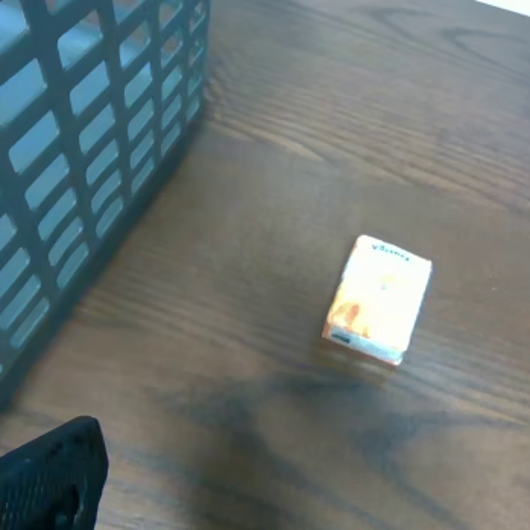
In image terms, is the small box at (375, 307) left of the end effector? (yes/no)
No
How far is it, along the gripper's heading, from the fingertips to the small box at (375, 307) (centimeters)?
19.5
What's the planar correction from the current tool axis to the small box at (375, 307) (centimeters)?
right 2.3 and down 8.2
